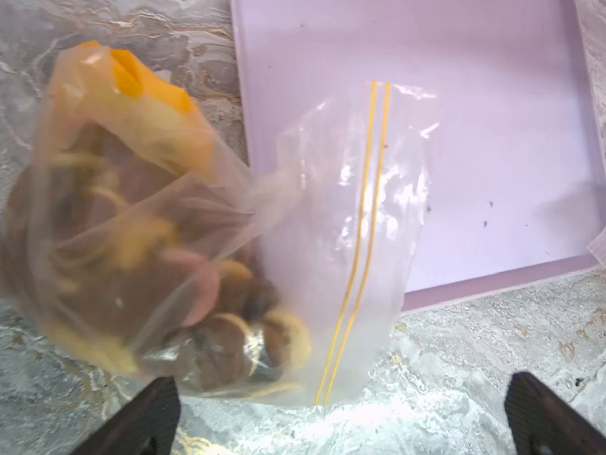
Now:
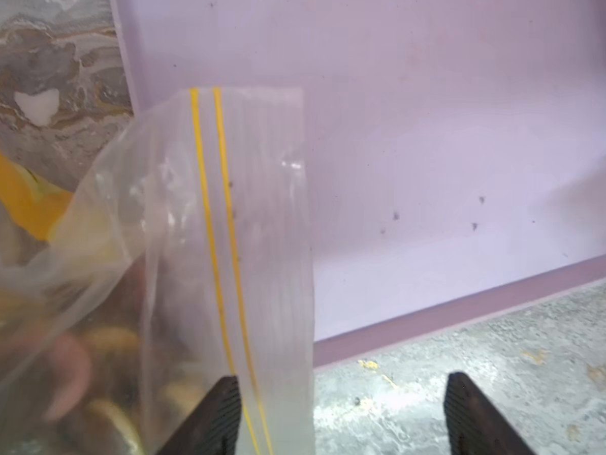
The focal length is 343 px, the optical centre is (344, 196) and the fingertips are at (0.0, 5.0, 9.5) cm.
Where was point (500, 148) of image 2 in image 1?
[505, 167]
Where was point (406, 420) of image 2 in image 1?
[425, 375]
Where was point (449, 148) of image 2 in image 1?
[469, 161]
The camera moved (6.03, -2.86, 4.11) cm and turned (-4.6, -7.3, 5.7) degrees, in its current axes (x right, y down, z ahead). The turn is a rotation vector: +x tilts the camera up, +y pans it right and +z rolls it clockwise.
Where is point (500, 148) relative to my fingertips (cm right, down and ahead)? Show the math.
In image 1: (505, 167)
Lens distortion: small
With the camera's turn undone = (505, 167) rotated by (4.6, 7.3, -5.7) degrees = (559, 116)
Shift in x = 559 - 500 = 59 px
Pixels from centre = 559 - 344 = 215 px
Depth = (focal length · move right - pixels from centre · move ahead) / shift = (343 · 6.03 - 215 · 4.11) / 59 = (2068.29 - 883.65) / 59 = 1184.64 / 59 = 20.1 cm
Right of the camera = (x - centre x) · depth / focal length = (500 - 344) · 20.1 / 343 = 9.1 cm
Down from the camera = (y - centre y) · depth / focal length = (148 - 196) · 20.1 / 343 = -2.8 cm
From the fingertips = (right, down, depth) - fingertips = (9.1, -2.8, 20.1) - (0.0, 5.0, 9.5) = (9.1, -7.8, 10.6) cm
If I closed now, would that point be between the fingertips? no
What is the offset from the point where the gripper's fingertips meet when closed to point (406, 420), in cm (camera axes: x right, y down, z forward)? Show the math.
In image 1: (425, 375)
Lens distortion: small
With the camera's turn undone = (425, 375) rotated by (4.6, 7.3, -5.7) degrees = (485, 337)
Shift in y = 337 - 420 = -83 px
Pixels from centre = 337 - 196 = 141 px
Depth = (focal length · move down - pixels from centre · move ahead) / shift = (343 · (-2.86) - 141 · 4.11) / (-83) = (-980.98 - 579.51) / (-83) = -1560.49 / (-83) = 18.8 cm
Right of the camera ≈ 3.4 cm
Down from the camera ≈ 11.5 cm
From the fingertips = (right, down, depth) - fingertips = (3.4, 11.5, 18.8) - (0.0, 5.0, 9.5) = (3.4, 6.5, 9.3) cm
If I closed now, would that point be between the fingertips? no
